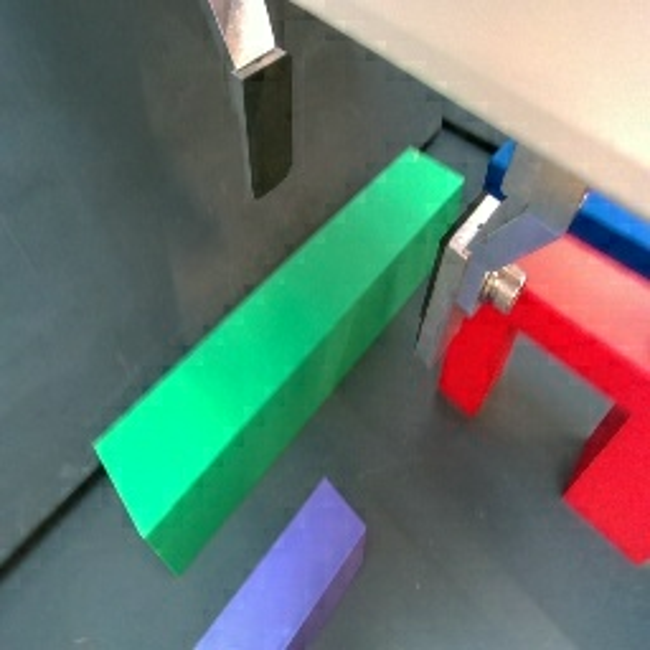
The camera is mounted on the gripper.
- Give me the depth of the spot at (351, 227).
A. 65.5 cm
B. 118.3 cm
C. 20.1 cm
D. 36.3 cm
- C
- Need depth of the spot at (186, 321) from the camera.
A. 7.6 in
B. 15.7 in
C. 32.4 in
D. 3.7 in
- A
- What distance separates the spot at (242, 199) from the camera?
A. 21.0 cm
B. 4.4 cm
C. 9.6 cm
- A
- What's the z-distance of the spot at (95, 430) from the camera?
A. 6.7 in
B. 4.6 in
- A
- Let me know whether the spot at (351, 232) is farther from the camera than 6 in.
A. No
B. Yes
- B
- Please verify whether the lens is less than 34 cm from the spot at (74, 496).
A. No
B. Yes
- B
